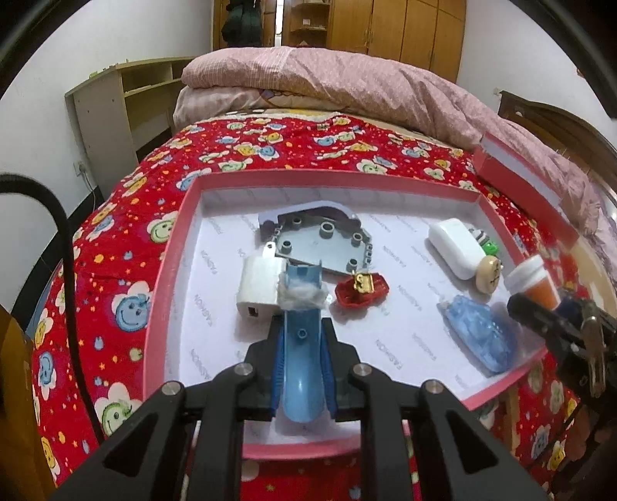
> What's the z-distance of the white charger at [257, 289] from the camera? Tell me briefly.
About 4.5 in from the camera.
> Looking at this photo, would you say pixel [289, 429] is nearer to the camera than the pink tray at [170, 270]? Return a boolean.
true
> Depth of pixel [122, 242] from the viewer? Tell me briefly.
Roughly 6.1 in from the viewpoint.
> Distance of pixel [196, 96] from the lens? Answer in a sentence.
It's roughly 20.3 in from the lens.
> What is the distance between the camera and pixel [247, 436]? Tell me briefly.
About 3.6 in.
> Pixel [429, 199] and pixel [321, 206]: which one is nearer to the camera? Answer in a sentence.
Pixel [321, 206] is closer.
